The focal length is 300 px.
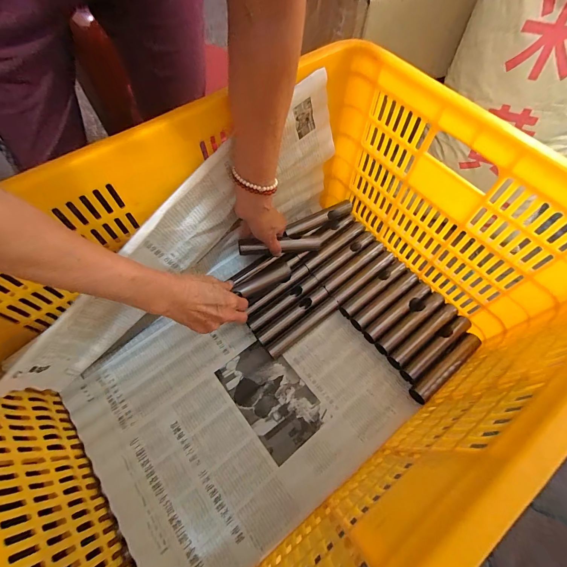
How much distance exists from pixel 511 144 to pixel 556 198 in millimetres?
68

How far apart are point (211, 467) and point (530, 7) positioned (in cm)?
104.6

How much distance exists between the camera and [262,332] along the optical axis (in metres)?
0.477

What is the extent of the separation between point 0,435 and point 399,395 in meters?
0.481

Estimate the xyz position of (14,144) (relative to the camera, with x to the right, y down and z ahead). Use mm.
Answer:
(-404, -209, 454)

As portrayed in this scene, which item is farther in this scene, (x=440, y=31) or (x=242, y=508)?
(x=440, y=31)

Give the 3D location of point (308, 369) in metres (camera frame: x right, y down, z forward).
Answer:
(0.040, 0.134, 0.471)

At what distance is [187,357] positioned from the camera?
476mm

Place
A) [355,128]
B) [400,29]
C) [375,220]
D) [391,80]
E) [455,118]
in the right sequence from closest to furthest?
[455,118]
[391,80]
[355,128]
[375,220]
[400,29]

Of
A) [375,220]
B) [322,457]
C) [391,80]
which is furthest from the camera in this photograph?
[375,220]

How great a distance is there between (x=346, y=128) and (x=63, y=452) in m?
0.591

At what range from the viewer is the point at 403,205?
45.9 cm

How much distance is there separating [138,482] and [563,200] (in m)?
0.582

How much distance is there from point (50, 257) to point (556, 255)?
0.490m

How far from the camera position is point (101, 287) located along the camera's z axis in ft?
0.954

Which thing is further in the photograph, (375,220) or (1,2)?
(375,220)

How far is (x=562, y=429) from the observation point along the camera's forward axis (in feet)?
0.578

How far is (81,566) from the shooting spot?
30.7cm

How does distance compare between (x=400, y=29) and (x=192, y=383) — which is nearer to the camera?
(x=192, y=383)

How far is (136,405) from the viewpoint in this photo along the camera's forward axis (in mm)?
442

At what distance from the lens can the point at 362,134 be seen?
17.79 inches

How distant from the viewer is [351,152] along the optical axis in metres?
0.487

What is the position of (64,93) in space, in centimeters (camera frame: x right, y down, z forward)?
(-32.2, -27.9, 44.4)
